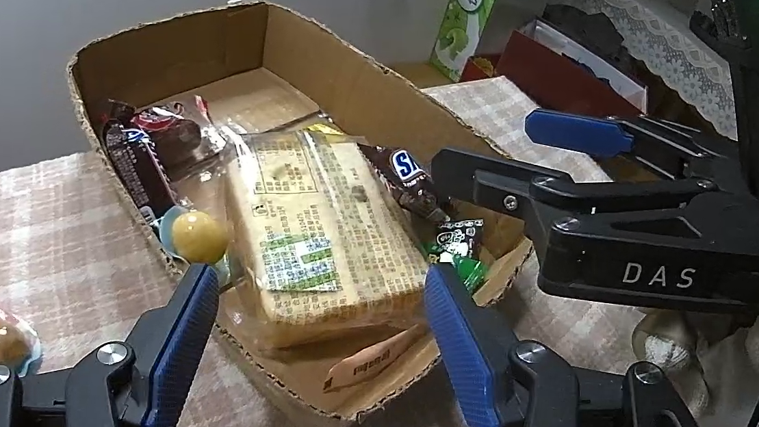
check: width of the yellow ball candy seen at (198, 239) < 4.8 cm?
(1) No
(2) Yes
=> 2
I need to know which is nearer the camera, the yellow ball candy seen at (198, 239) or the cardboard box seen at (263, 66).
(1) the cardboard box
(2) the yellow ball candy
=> 2
